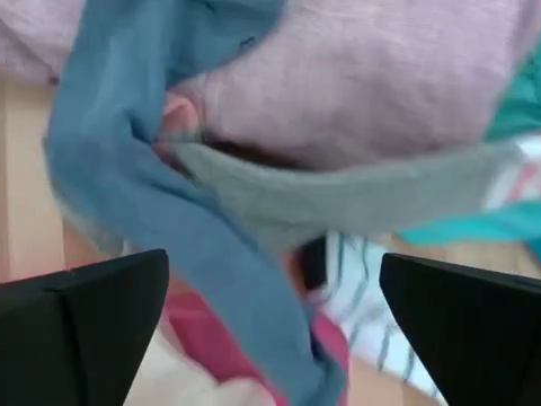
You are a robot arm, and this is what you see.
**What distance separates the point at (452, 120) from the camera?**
From the viewpoint of this photo, the point at (452, 120) is 16.3 centimetres away.

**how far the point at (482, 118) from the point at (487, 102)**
A string stretched from the point at (482, 118) to the point at (487, 102) would measure 0.7 centimetres.

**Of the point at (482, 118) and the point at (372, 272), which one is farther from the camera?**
Of the pair the point at (372, 272) and the point at (482, 118), the one farther out is the point at (372, 272).

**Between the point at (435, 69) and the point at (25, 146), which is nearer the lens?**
Between the point at (25, 146) and the point at (435, 69), the lens is nearest to the point at (435, 69).

